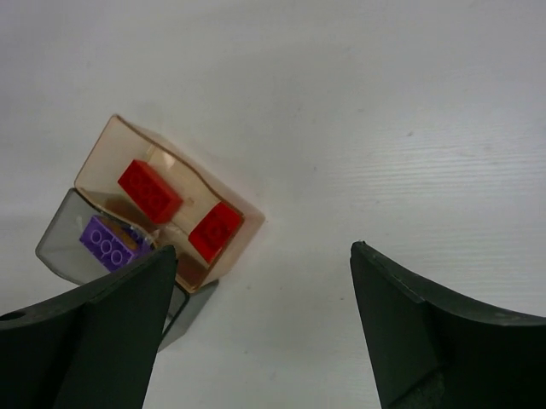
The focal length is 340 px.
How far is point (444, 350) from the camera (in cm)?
6.6
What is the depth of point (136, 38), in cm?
37.1
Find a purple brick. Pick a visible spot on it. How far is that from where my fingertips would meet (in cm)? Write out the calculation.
Where the fingertips would meet: pixel (262, 250), depth ~ 14.9 cm
Purple brick: pixel (105, 239), depth ~ 31.8 cm
Ahead = object depth - fingertip depth = 31.8 - 14.9 = 16.9 cm
Right of the fingertips ~ -15.5 cm
Down from the fingertips ~ 1.1 cm
Total distance = sqrt(ahead**2 + right**2 + down**2) = sqrt(16.9**2 + (-15.5)**2 + 1.1**2) = 23.0 cm
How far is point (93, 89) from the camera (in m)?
0.387
